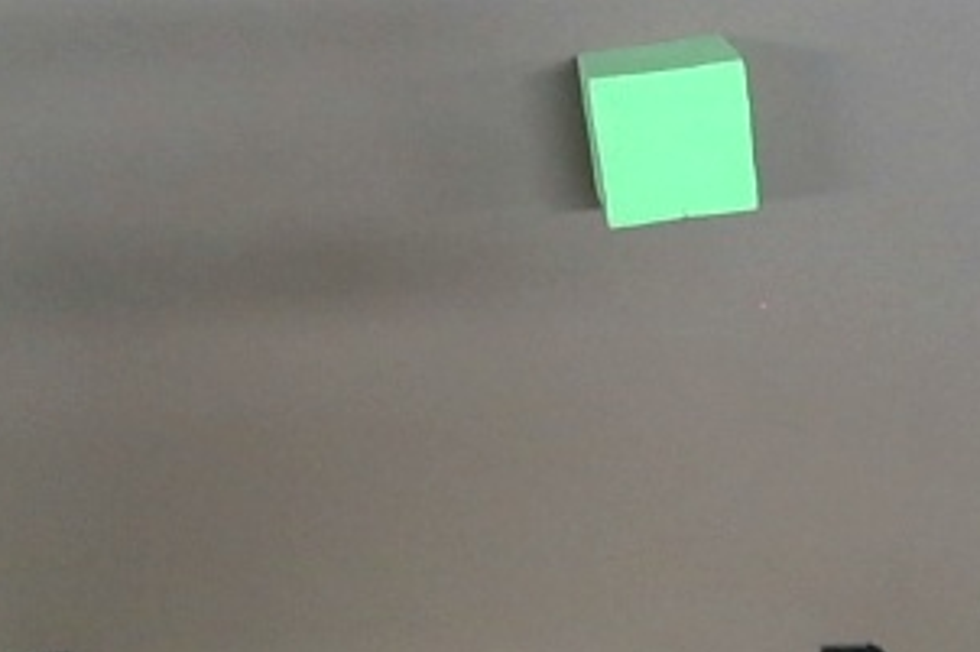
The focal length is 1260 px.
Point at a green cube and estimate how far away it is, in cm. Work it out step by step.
Position in the image: (663, 128)
Endpoints: (658, 42), (681, 219)
Size in pixels = sqrt((681 - 658)**2 + (219 - 42)**2) = 178 px
Actual size ~ 7.2 cm
Distance from the camera = focal length * actual size / size in pixels = 1260 * 7.2 / 178 = 51.0 cm
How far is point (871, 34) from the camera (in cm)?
52.4
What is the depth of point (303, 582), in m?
0.604
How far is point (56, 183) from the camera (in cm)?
54.4
